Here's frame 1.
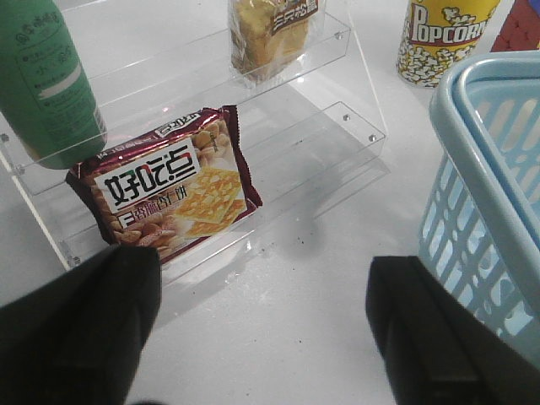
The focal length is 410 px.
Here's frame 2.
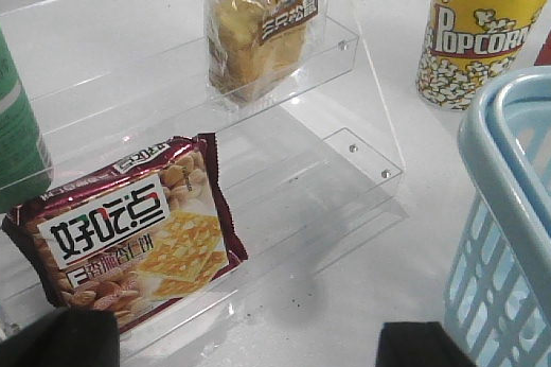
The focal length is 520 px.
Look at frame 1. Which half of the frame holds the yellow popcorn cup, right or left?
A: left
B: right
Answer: B
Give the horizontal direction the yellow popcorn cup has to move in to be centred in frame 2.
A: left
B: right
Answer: A
